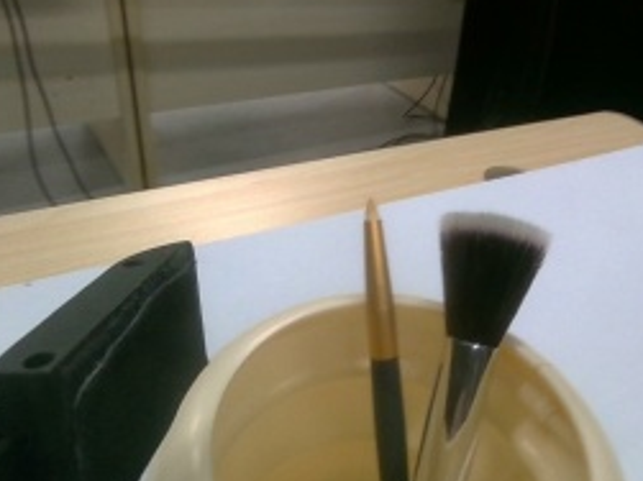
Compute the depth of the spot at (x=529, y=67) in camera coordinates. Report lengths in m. 1.40
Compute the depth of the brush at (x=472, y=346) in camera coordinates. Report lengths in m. 0.13
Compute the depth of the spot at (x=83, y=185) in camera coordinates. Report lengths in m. 1.46
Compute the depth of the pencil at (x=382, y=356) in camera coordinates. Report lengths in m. 0.14
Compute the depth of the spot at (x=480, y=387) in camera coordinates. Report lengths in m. 0.13
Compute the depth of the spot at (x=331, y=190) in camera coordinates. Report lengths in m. 0.42
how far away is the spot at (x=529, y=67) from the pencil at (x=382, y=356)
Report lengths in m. 1.45
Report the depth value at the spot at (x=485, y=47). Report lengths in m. 1.33
